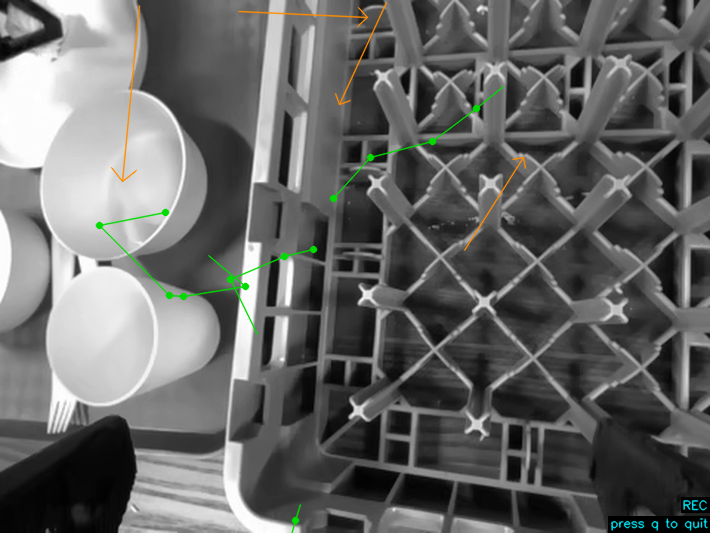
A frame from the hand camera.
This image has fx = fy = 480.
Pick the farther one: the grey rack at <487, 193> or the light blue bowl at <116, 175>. the light blue bowl
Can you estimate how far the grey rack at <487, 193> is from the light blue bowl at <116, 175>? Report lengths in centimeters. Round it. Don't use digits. thirty centimetres
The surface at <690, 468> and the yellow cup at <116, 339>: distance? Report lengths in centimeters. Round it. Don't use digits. thirty-two centimetres
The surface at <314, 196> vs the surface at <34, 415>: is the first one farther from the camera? nope
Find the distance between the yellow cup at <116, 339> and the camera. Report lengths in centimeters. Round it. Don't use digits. thirty-one centimetres
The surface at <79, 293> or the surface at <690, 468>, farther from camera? the surface at <79, 293>
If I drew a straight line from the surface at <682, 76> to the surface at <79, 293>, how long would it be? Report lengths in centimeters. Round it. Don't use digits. thirty-eight centimetres
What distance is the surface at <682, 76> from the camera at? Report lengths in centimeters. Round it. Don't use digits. twenty-eight centimetres
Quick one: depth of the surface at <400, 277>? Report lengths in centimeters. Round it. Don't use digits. thirty-one centimetres
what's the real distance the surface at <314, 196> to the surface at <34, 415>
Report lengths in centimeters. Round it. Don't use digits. thirty centimetres
